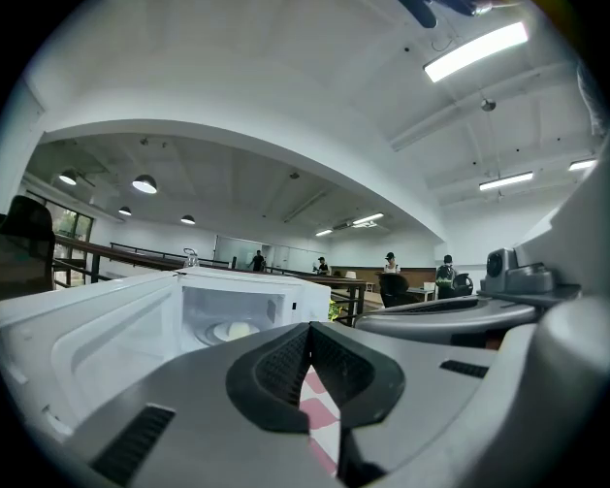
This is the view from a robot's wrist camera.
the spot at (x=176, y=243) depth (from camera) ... 4.05 metres.
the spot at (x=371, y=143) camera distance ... 1.96 metres.
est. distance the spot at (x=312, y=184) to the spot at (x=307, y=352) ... 3.67 metres.
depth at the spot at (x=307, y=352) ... 0.09 metres.
